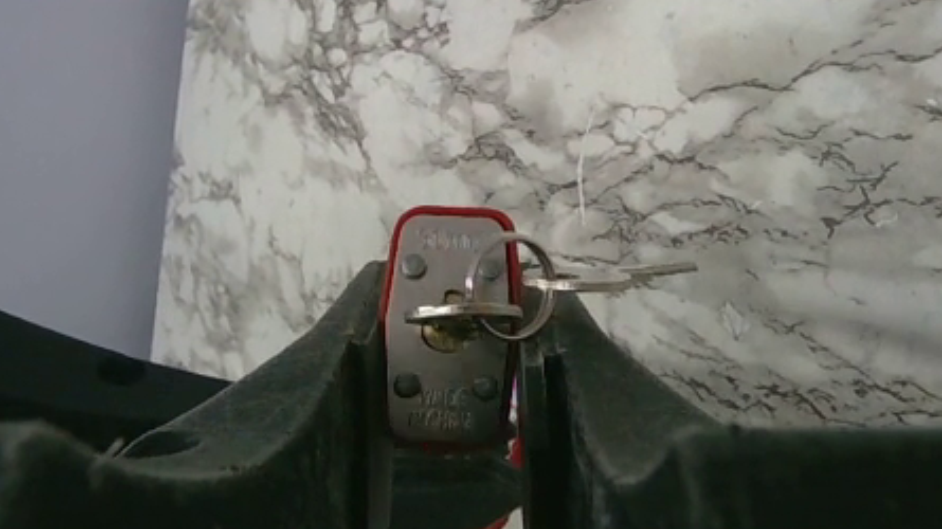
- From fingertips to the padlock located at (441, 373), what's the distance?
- 3.5 cm
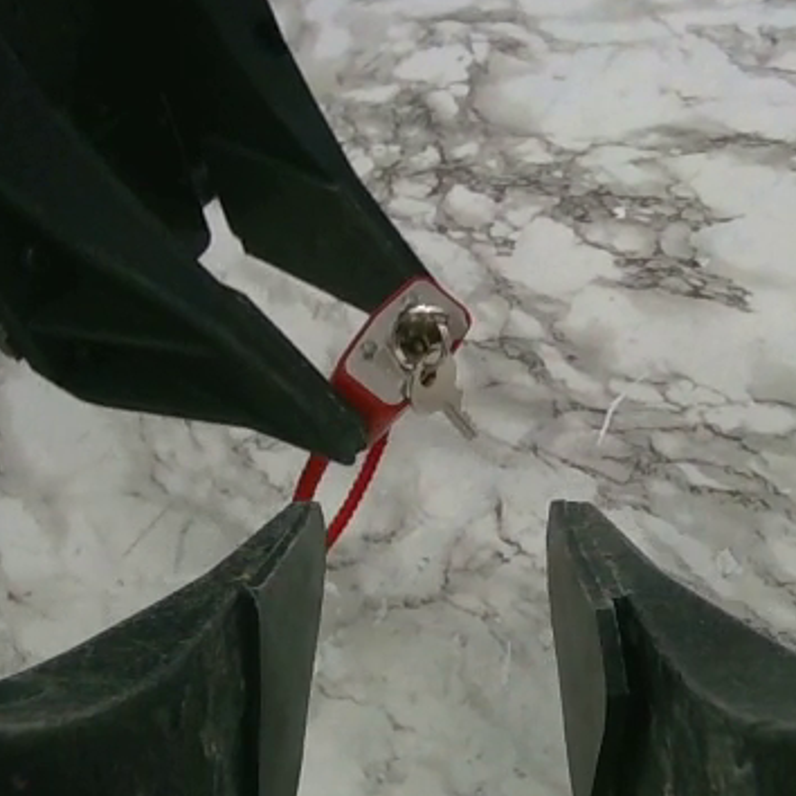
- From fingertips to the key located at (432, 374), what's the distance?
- 5.0 cm
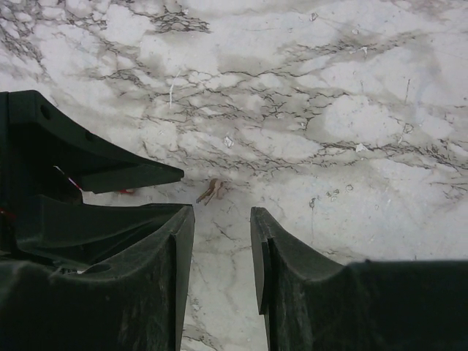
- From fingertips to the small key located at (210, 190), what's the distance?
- 13.7 cm
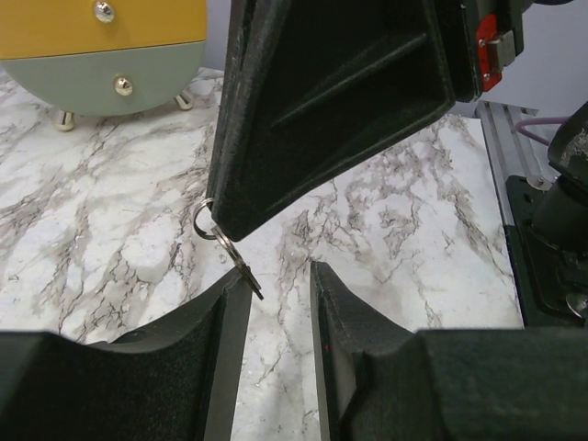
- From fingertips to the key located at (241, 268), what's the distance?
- 2.2 cm
